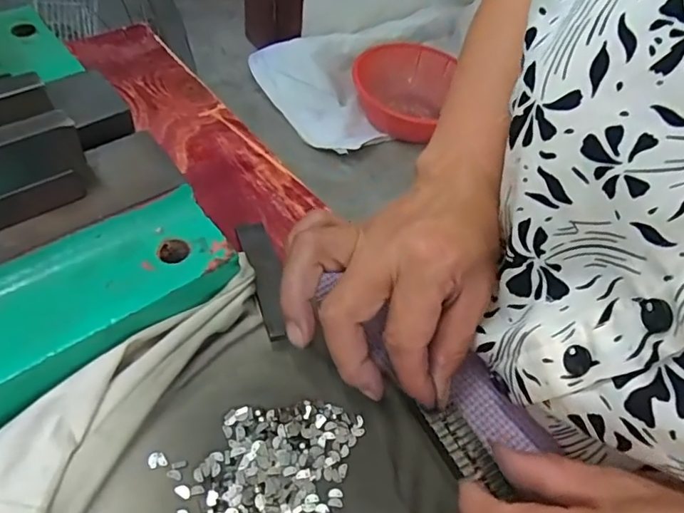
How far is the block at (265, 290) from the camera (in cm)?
30.1
